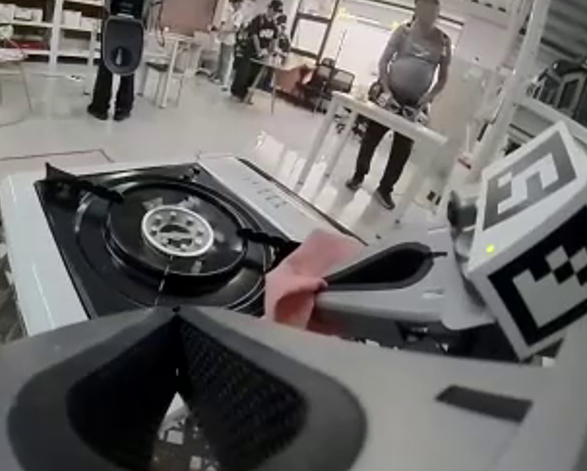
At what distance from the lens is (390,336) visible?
0.204 meters

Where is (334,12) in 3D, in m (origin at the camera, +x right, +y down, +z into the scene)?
(1.055, -3.915, 4.608)

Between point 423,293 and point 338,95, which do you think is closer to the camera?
point 423,293

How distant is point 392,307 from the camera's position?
19.4cm

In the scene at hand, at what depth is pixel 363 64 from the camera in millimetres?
4930

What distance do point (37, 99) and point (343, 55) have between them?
199.03 inches

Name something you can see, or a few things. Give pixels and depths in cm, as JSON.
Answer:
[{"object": "stove", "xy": [163, 237], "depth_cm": 24.5}, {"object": "cloth", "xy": [299, 280], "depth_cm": 23.5}]

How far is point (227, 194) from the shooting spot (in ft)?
1.113

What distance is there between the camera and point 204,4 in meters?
4.132

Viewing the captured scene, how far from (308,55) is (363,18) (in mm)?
1206

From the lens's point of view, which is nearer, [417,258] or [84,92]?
[417,258]

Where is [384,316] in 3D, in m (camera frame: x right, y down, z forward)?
(0.057, 0.051, 0.196)

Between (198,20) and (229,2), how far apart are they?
0.679m

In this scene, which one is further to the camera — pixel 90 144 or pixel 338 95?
pixel 338 95

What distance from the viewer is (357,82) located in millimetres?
5084

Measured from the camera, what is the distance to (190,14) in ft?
13.270

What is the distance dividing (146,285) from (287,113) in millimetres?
4659

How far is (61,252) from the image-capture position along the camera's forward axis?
0.172 m
